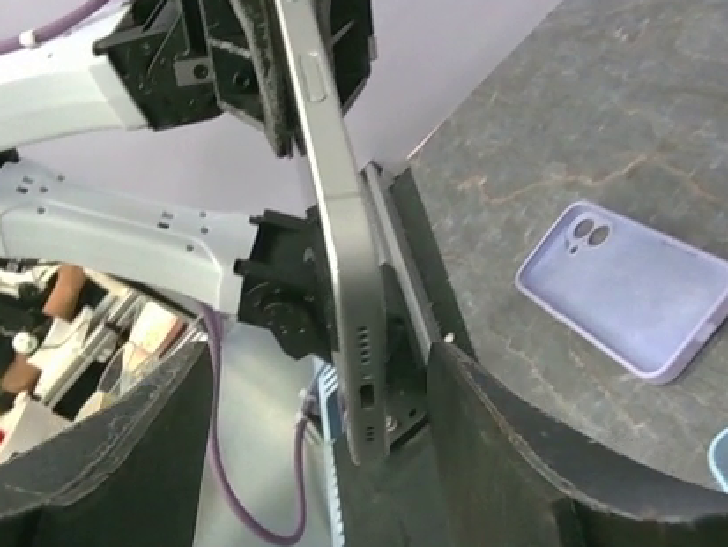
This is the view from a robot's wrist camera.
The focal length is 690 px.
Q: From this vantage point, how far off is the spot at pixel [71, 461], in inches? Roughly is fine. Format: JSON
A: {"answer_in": 3}
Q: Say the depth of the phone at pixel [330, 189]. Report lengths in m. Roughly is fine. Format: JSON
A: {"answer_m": 0.11}
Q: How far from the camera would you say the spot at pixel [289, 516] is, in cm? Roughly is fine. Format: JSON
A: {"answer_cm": 56}
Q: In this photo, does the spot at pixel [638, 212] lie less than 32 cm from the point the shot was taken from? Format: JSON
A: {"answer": false}
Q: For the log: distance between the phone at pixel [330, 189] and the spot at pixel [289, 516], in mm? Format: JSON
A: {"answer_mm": 505}
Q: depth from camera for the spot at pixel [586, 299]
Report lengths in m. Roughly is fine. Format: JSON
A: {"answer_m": 0.44}
